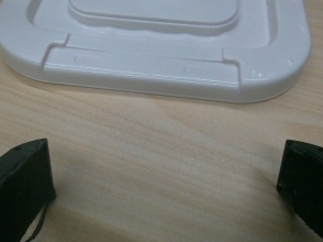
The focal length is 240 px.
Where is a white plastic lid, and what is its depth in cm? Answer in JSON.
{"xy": [153, 46], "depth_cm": 12.7}
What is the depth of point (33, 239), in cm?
8.9
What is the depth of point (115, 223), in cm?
9.2
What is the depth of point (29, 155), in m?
0.068
